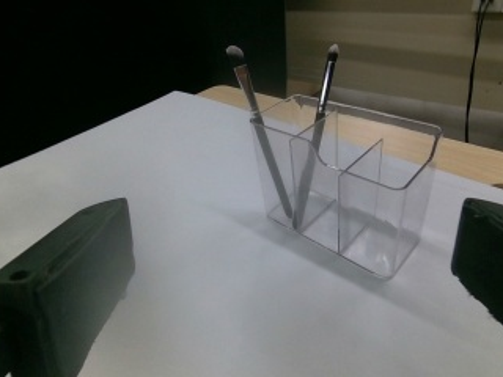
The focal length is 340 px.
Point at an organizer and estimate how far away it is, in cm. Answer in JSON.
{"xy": [346, 183], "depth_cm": 22.6}
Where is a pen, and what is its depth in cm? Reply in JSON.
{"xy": [301, 215], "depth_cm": 28.2}
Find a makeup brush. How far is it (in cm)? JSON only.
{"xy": [241, 66], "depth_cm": 24.6}
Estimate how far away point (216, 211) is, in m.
0.342
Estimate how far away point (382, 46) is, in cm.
137.3
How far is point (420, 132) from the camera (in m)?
0.230
